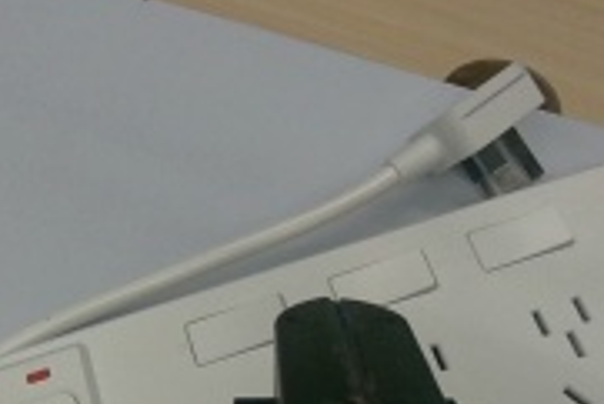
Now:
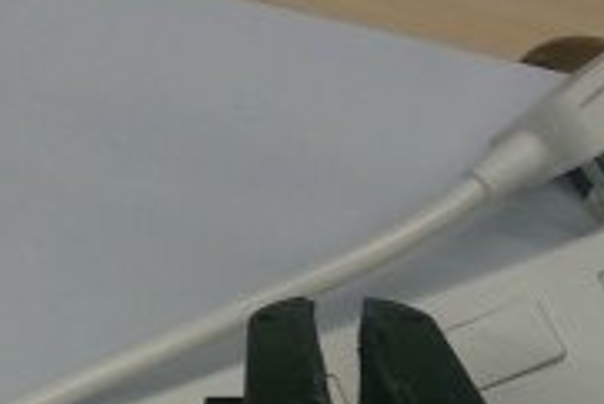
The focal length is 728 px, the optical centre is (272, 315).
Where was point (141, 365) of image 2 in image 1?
[149, 288]
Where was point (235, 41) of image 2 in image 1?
[226, 54]
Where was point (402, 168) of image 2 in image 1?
[345, 156]
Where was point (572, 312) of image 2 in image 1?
[445, 258]
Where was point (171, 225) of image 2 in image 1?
[173, 191]
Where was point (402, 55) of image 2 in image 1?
[352, 70]
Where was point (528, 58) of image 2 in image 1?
[453, 74]
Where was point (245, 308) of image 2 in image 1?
[223, 250]
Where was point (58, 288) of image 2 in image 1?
[88, 234]
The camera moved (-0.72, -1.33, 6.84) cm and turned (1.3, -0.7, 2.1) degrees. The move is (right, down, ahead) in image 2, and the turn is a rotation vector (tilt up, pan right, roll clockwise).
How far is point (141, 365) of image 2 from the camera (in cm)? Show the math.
Same point in image 1: (149, 288)
Lens distortion: small
Without the rotation = (149, 288) rotated by (-1.3, 0.7, -2.1) degrees = (158, 309)
Disparity in y = 309 - 365 = -56 px
Pixels from centre = 309 - 315 = -6 px
Depth = (focal length * move down - pixels from centre * move ahead) / disparity = (728 * (-1.33) - (-6) * 6.84) / (-56) = (-968.24 - (-41.04)) / (-56) = -927.2 / (-56) = 16.6 cm
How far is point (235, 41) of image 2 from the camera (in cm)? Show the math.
Same point in image 1: (226, 54)
Lens distortion: small
Without the rotation = (226, 54) rotated by (-1.3, 0.7, -2.1) degrees = (226, 74)
Disparity in y = 74 - 41 = 33 px
Pixels from centre = 74 - 315 = -241 px
Depth = (focal length * move down - pixels from centre * move ahead) / disparity = (728 * (-1.33) - (-241) * 6.84) / 33 = (-968.24 - (-1648.44)) / 33 = 680.2 / 33 = 20.6 cm
